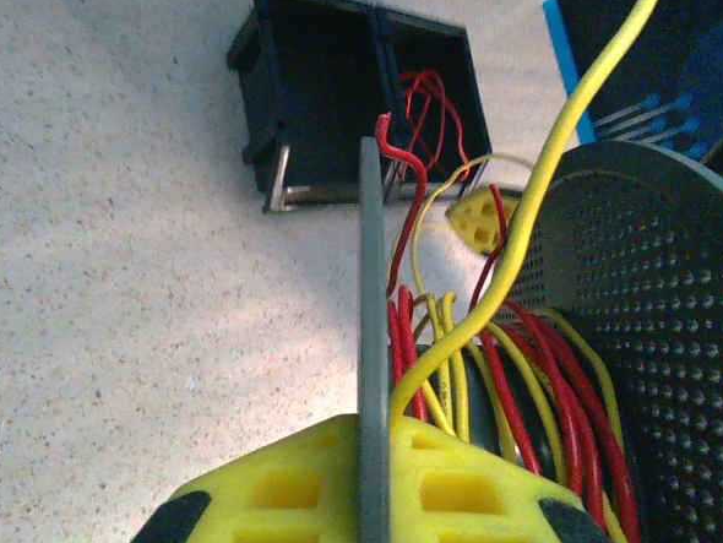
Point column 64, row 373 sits 328 mm from the camera.
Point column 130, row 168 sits 372 mm from the camera.
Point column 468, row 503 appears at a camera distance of 72 mm.
